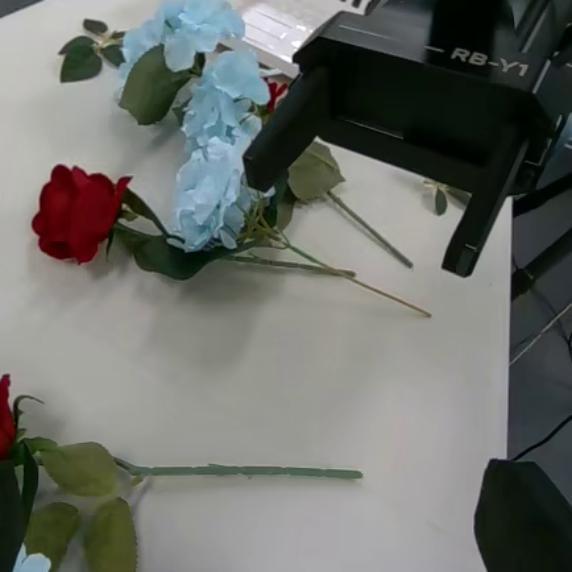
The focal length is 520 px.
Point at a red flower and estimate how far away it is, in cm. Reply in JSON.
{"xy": [74, 212], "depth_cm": 41.4}
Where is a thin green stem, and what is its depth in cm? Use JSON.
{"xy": [216, 471], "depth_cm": 36.8}
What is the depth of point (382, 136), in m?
0.243
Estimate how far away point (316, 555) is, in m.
0.350
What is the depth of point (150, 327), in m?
0.432
